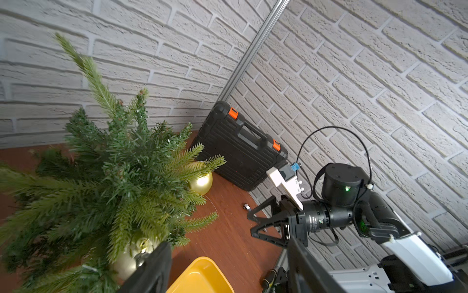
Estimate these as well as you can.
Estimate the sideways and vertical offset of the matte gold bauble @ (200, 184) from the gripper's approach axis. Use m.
left: 0.049 metres, down: 0.081 metres

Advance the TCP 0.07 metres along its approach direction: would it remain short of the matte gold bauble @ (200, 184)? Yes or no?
yes

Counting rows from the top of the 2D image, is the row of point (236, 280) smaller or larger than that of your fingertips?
larger

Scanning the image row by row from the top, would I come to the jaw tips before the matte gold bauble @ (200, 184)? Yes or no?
no

